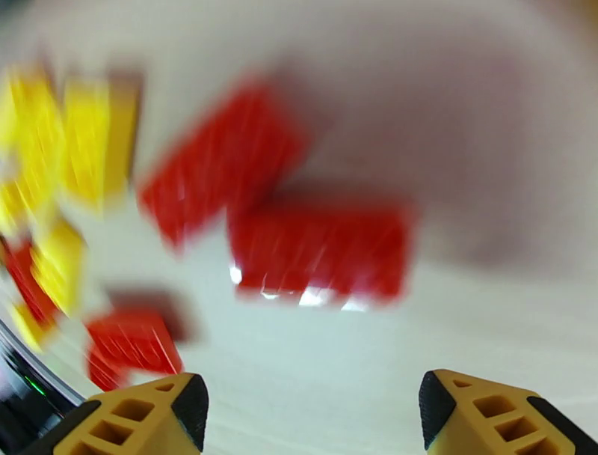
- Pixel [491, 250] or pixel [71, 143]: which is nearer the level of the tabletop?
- Pixel [491, 250]
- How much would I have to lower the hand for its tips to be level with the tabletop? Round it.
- 0.05 m
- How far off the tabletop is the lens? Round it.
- 0.11 m
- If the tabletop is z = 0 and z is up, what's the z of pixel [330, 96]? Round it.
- 0.00 m
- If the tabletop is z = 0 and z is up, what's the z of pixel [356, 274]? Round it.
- 0.02 m
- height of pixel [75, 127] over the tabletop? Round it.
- 0.02 m
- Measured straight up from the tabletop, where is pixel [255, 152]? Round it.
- 0.02 m
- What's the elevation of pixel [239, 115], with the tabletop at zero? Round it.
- 0.02 m
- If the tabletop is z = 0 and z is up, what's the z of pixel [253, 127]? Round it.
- 0.02 m
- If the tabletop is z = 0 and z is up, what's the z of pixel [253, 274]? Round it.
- 0.02 m
